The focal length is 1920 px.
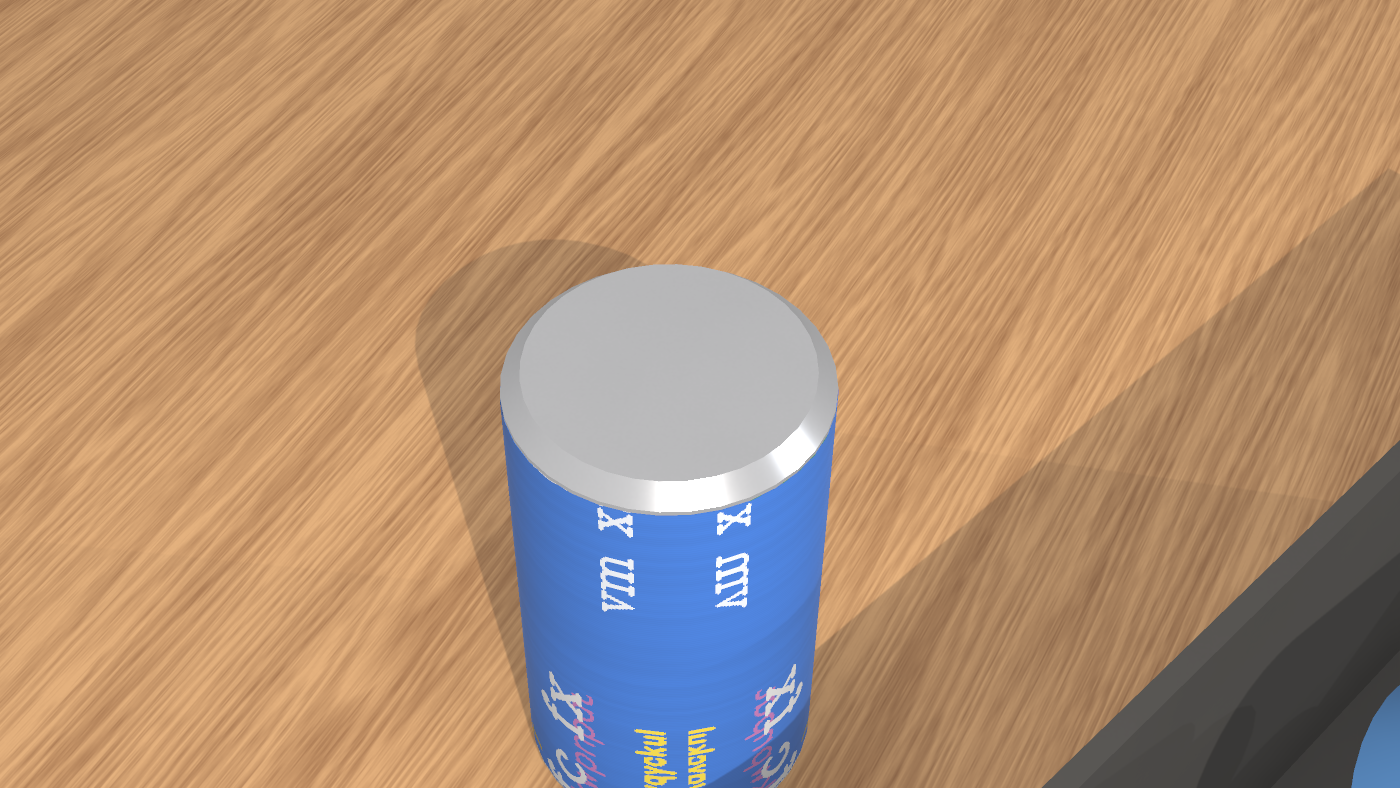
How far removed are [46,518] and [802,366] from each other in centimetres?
23.3

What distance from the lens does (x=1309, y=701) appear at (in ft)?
1.384

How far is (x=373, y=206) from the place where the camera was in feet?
1.921

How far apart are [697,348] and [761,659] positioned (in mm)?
69

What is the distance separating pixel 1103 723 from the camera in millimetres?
462

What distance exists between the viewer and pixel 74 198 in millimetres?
587

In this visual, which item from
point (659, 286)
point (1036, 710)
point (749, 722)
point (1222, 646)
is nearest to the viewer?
point (1222, 646)

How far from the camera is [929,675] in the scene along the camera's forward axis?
1.545ft

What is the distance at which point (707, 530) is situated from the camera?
35.8cm

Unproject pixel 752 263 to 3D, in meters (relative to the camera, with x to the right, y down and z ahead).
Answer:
(0.016, -0.039, 0.570)

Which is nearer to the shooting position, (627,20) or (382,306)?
(382,306)

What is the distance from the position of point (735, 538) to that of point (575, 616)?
4.3 cm

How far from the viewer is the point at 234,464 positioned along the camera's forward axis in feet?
1.689

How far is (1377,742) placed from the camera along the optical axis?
31.5 cm

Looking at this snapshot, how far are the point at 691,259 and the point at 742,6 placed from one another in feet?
0.417

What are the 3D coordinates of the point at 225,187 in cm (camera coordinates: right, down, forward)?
(-14.6, -6.3, 59.1)

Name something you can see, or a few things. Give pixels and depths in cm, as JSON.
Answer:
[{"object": "can", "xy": [669, 525], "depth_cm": 35.6}]

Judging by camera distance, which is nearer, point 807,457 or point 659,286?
point 807,457
